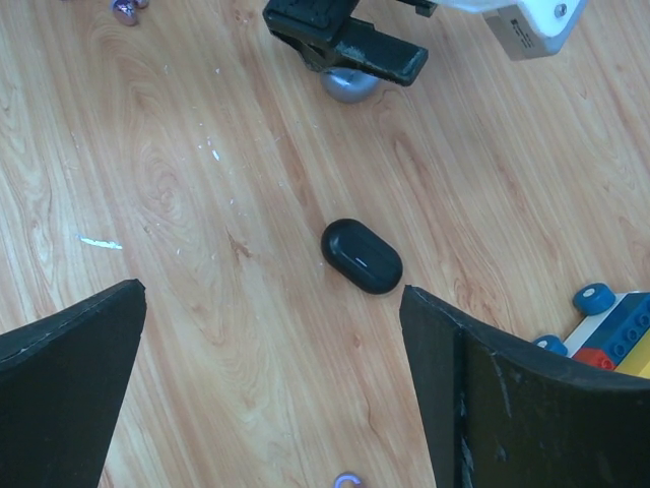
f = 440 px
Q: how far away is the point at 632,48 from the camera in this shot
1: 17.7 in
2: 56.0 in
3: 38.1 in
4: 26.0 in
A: 1
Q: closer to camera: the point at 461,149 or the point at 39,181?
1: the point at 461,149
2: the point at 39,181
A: 2
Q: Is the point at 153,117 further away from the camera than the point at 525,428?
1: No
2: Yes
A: 2
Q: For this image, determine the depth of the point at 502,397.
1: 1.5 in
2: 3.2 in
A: 2
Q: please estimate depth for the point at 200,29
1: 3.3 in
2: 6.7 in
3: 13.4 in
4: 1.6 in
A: 3
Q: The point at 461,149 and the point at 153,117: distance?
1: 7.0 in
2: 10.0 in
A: 2
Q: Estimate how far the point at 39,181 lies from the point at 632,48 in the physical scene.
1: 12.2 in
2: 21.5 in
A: 2
